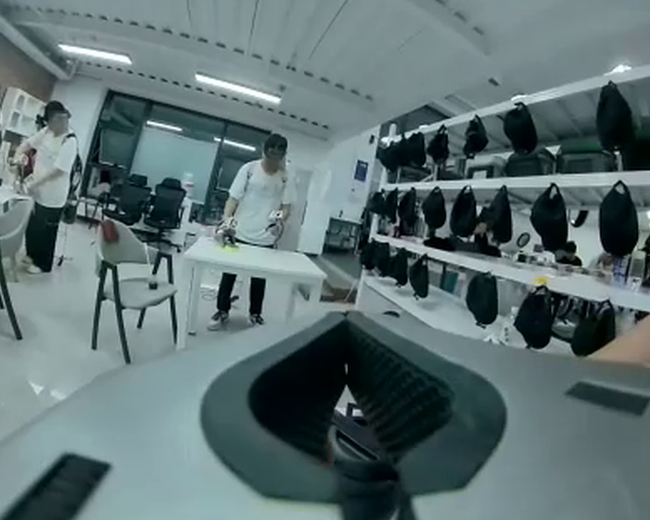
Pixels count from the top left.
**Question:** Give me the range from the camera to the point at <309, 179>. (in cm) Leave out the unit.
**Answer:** 462.3

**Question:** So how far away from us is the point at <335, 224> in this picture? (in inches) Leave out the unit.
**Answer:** 199.4

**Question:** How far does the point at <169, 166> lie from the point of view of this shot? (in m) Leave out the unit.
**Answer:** 3.995

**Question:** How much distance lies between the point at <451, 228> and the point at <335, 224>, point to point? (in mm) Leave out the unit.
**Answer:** 3865

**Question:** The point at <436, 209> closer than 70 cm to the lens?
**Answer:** No.

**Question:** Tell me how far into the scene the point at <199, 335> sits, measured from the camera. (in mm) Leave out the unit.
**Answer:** 1921

